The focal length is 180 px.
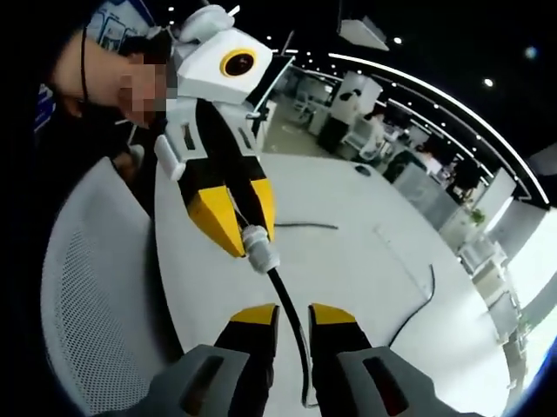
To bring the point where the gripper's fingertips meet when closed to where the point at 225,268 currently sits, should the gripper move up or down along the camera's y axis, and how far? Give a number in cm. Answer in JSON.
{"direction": "down", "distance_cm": 2.6}

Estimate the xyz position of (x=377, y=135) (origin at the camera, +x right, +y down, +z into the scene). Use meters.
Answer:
(1.450, -1.294, 2.496)

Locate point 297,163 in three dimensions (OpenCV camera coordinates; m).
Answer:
(0.041, -0.207, 0.701)

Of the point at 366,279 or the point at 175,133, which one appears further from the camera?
the point at 366,279

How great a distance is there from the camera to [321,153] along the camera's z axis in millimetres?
3212

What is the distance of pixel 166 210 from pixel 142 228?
0.071 metres

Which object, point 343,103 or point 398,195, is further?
point 343,103

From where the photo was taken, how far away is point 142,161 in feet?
2.099

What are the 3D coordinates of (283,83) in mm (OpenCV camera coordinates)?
(-97, -3833, 4311)

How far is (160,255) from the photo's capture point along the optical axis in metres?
0.257

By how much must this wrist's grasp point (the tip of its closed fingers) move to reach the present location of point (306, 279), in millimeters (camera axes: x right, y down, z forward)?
(34, 58, 210)

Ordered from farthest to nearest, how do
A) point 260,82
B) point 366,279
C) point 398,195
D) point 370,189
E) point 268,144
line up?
point 268,144 > point 398,195 > point 370,189 > point 260,82 > point 366,279

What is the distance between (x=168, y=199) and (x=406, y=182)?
47.77 inches

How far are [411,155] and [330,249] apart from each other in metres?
2.327

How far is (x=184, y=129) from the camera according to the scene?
0.107 meters

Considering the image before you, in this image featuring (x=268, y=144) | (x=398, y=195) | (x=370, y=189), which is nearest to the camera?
(x=370, y=189)

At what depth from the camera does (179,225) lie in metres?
0.318

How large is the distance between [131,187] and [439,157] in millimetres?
3872

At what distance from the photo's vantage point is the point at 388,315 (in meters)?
0.322

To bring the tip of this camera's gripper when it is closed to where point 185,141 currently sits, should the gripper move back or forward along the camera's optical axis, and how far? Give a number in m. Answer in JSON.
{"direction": "back", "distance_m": 0.019}

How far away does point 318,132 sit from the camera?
12.347 feet

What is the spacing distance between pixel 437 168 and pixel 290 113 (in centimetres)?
378.4

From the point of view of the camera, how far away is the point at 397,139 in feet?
10.547

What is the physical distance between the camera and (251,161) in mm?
142

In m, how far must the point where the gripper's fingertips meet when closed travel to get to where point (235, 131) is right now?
0.143

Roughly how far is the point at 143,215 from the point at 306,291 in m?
0.350
